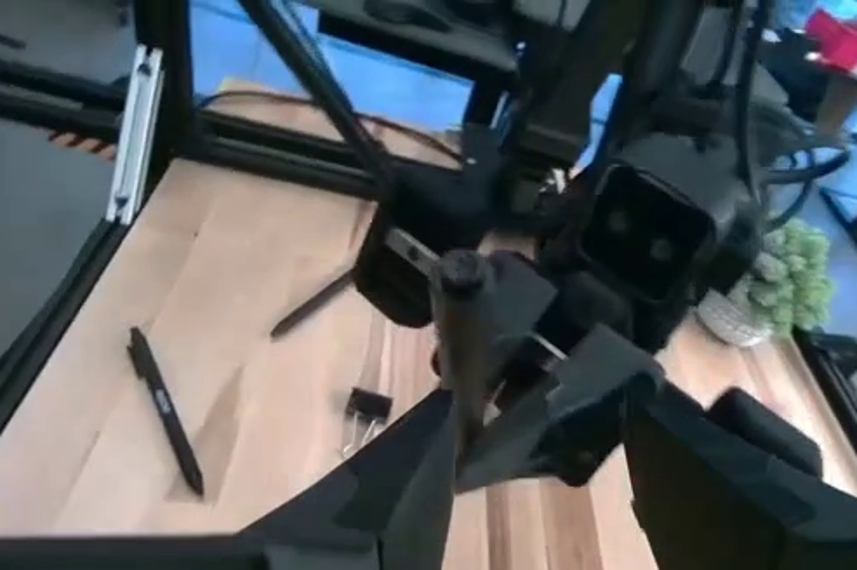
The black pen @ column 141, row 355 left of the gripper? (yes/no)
Yes

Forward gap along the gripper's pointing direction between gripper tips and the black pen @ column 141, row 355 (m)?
About 0.263 m

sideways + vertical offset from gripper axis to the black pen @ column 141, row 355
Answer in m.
0.261 m to the left, then 0.112 m down

